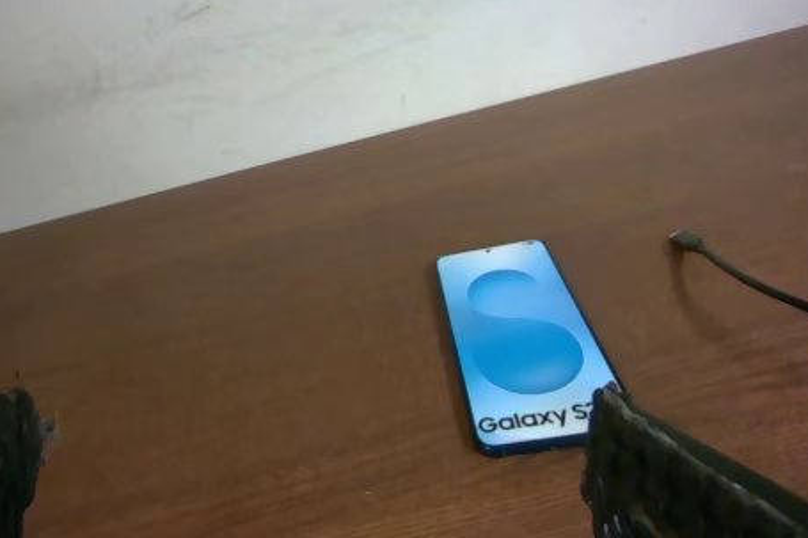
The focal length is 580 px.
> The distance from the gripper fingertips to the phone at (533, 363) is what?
243 millimetres
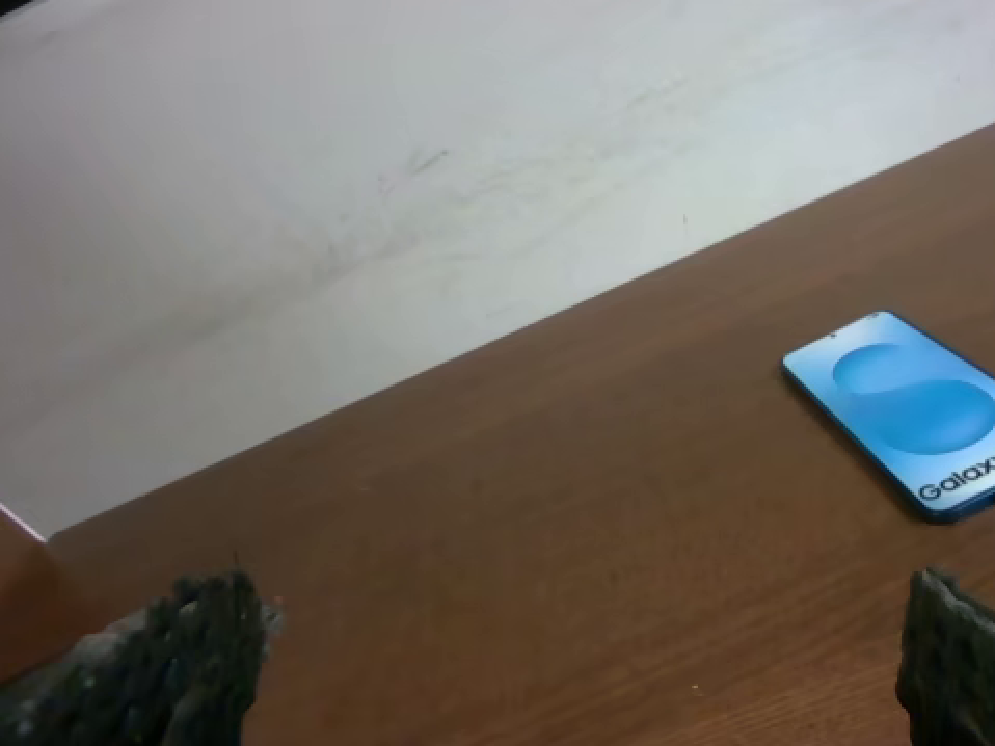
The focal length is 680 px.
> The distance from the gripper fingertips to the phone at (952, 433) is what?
277 millimetres
